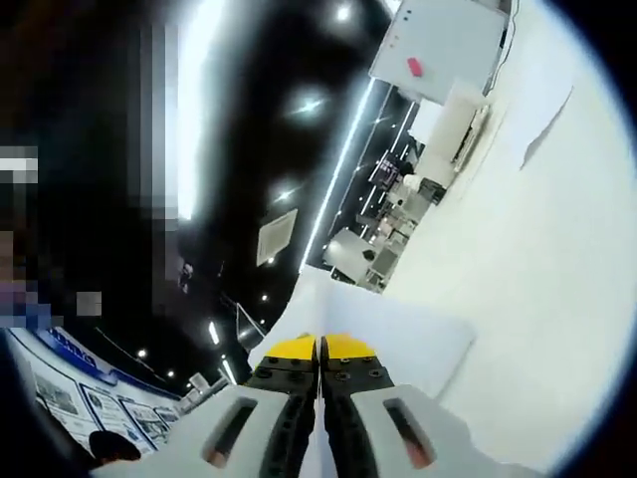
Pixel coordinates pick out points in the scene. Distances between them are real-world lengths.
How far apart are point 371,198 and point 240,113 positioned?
4.861 meters

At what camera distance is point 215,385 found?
332.0 centimetres

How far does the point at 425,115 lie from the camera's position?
2.576ft

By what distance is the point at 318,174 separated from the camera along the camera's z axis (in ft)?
12.954

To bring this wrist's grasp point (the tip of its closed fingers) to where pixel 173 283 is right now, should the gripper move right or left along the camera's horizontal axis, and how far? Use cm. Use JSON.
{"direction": "left", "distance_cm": 68.2}

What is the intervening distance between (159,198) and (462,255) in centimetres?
242.2

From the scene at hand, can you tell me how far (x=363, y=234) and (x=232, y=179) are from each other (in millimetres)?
4689

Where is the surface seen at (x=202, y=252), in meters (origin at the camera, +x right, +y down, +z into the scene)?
(-0.454, 0.041, 0.727)

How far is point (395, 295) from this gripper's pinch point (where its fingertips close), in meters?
0.460

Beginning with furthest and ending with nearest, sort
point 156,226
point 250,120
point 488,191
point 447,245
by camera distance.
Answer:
point 250,120
point 156,226
point 447,245
point 488,191

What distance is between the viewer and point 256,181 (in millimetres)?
2853

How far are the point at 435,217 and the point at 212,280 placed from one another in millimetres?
863

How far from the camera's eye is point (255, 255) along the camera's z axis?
12.198ft

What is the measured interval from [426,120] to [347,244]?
17.944 feet

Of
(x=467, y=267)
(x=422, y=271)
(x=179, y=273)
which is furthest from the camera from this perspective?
(x=179, y=273)

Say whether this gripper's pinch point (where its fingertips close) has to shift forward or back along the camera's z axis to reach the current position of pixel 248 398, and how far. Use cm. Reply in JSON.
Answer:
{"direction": "back", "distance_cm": 8.1}

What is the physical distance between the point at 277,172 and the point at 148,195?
1952 millimetres

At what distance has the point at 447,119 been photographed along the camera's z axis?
53.0 cm

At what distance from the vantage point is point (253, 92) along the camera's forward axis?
1.956 meters

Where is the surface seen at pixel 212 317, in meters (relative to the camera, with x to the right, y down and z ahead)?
(-0.463, 0.327, 0.787)

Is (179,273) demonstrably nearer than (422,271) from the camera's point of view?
No

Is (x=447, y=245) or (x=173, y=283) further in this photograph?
(x=173, y=283)

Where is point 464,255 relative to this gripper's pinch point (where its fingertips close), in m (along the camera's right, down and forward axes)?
(0.180, -0.038, 0.101)

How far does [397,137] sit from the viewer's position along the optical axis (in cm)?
536.8

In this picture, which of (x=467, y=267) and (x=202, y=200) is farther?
(x=202, y=200)

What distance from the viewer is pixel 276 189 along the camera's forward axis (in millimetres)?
3276

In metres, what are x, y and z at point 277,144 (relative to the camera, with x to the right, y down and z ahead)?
(-0.604, -1.400, 2.758)
